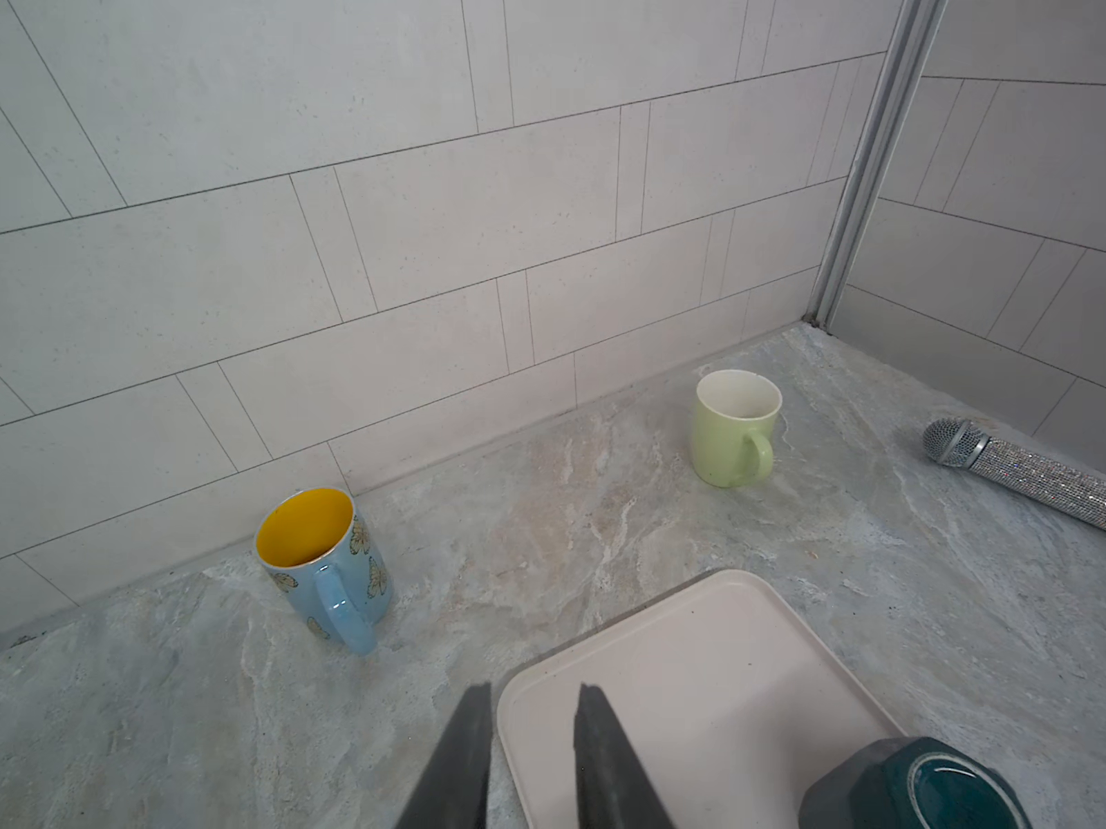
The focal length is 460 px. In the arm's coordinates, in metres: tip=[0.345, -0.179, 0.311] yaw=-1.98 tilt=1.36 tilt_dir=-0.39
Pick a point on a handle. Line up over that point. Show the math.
Handle: at (351, 623)
Going straight down, the gripper lands: below the picture
Error right in the picture: about -0.153 m
Error up in the picture: about 0.159 m
Picture right, in the arm's axes = (cos(yaw), sin(yaw)) = (cos(-1.98), sin(-1.98)) = (-0.398, -0.917)
Picture up, in the arm's axes = (-sin(yaw), cos(yaw)) = (0.917, -0.398)
Move = error right * picture right + error up * picture up = -0.153 * (-0.398, -0.917) + 0.159 * (0.917, -0.398) = (0.207, 0.077) m
Goal = tip + move = (0.345, -0.179) + (0.207, 0.077) = (0.552, -0.102) m
Distance to move = sqrt(0.207^2 + 0.077^2) = 0.221 m
Lined up to begin with (within 0.02 m)? 0.221 >= 0.02, so no
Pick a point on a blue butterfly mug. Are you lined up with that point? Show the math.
Blue butterfly mug: at (323, 565)
Going straight down, the gripper lands: below the picture
Error right in the picture: about -0.175 m
Error up in the picture: about 0.191 m
Picture right, in the arm's axes = (cos(yaw), sin(yaw)) = (cos(-1.98), sin(-1.98)) = (-0.398, -0.917)
Picture up, in the arm's axes = (-sin(yaw), cos(yaw)) = (0.917, -0.398)
Move = error right * picture right + error up * picture up = -0.175 * (-0.398, -0.917) + 0.191 * (0.917, -0.398) = (0.245, 0.084) m
Goal = tip + move = (0.345, -0.179) + (0.245, 0.084) = (0.590, -0.095) m
Distance to move = sqrt(0.245^2 + 0.084^2) = 0.259 m
Lined up (within 0.02 m)? 0.259 >= 0.02, so no
